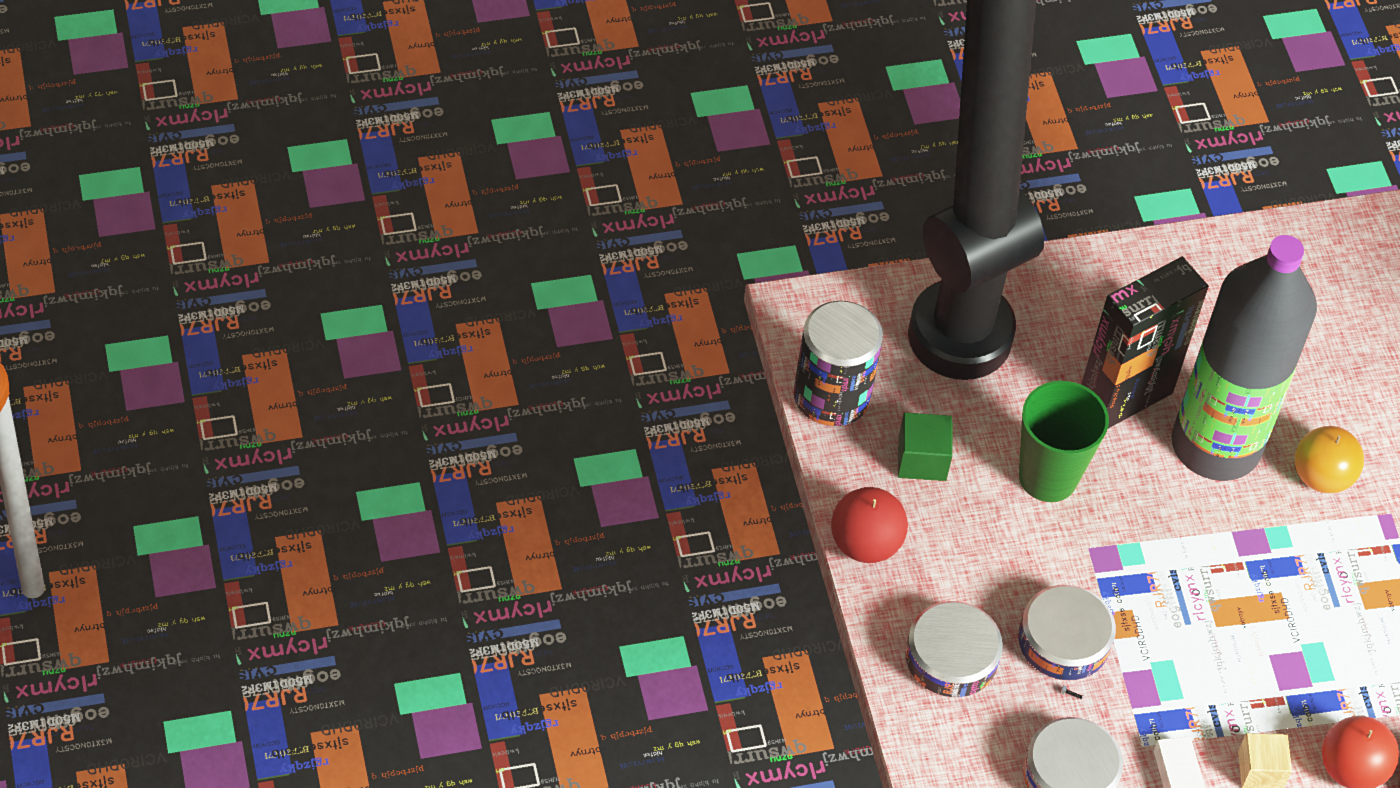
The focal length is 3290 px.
(1) Straight-line distance, the spot at pixel (839, 548) to the cube near (925, 446), in centimeters? A rough figure will do.
Solution: 13 cm
(2) Can you tell how far the spot at pixel (1095, 586) is from the camera, in centimeters? A rough figure will do.
Solution: 304 cm
(3) Find the distance between the spot at pixel (839, 548) and the camera. Report lengths in centimeters. A rough figure will do.
Solution: 302 cm
(4) I'm checking: the can near (1066, 632) further than 200 cm from the camera? Write 1 for yes and 0 for no.
Solution: 1
(5) How far off is the bottle near (1245, 364) from whoever took this picture, in centimeters? A rough figure will do.
Solution: 296 cm
